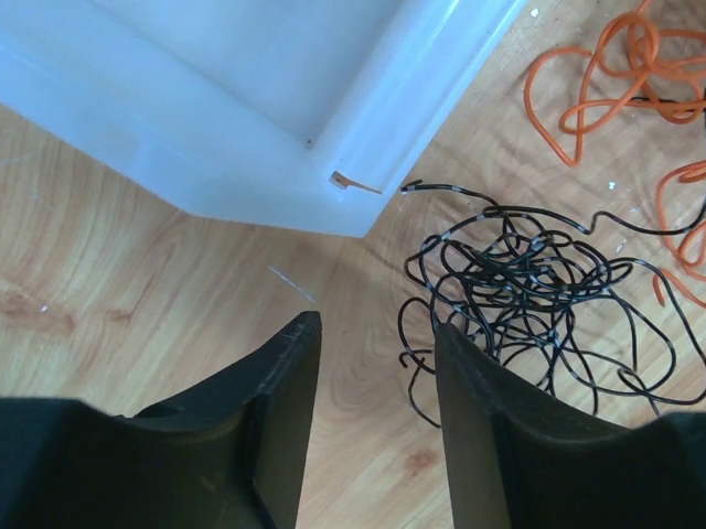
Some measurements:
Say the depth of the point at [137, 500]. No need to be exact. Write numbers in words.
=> five centimetres
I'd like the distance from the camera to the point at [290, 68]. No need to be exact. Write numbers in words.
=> fifteen centimetres
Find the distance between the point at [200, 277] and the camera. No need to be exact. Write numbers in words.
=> eighteen centimetres
